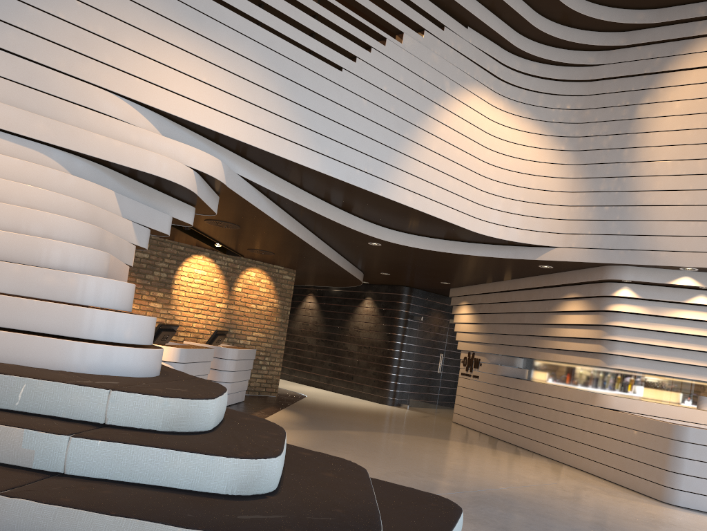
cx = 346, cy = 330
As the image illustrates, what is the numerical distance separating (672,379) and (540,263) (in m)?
2.33

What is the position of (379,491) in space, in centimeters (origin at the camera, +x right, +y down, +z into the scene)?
(21, 101, 384)

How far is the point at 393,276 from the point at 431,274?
1.43 m

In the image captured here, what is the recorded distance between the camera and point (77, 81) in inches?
174

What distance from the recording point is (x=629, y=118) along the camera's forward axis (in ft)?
24.6

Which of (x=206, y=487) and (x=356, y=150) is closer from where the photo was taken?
(x=206, y=487)

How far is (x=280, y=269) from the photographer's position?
38.9ft

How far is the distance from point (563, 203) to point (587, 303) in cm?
140

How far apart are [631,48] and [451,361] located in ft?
22.4

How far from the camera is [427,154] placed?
6.97m

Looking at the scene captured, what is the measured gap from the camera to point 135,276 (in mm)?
9944

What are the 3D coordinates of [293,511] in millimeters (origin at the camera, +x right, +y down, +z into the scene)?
(-222, 747, 2531)

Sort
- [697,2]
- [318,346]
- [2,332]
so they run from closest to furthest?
1. [2,332]
2. [697,2]
3. [318,346]

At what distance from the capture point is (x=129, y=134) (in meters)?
4.71

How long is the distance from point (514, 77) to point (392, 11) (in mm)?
2092

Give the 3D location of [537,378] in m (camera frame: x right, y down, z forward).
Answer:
(3.20, 0.79, 10.18)

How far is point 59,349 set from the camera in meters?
3.14

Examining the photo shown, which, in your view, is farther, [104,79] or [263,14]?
[263,14]

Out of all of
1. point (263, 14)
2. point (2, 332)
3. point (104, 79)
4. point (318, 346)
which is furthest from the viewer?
point (318, 346)

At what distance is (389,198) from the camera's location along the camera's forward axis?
663 cm

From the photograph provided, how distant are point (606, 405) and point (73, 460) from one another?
7309 millimetres

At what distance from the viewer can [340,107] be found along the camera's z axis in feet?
19.9
